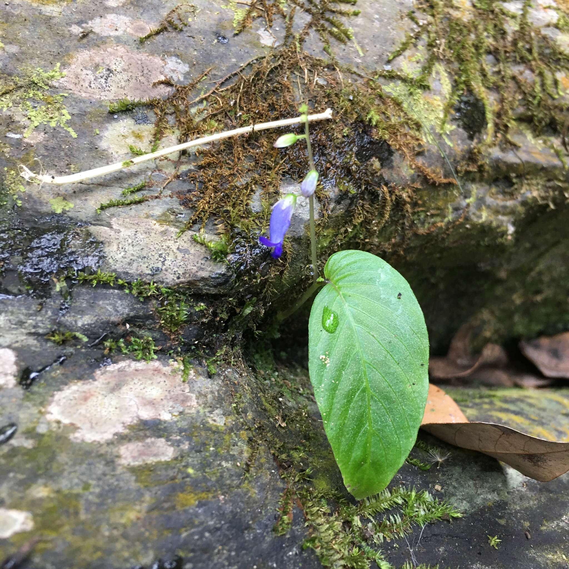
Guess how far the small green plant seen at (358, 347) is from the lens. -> 10.8 cm
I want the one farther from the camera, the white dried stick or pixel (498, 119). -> pixel (498, 119)
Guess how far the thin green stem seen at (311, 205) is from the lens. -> 11.9 cm
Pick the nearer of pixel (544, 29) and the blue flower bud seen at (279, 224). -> the blue flower bud seen at (279, 224)
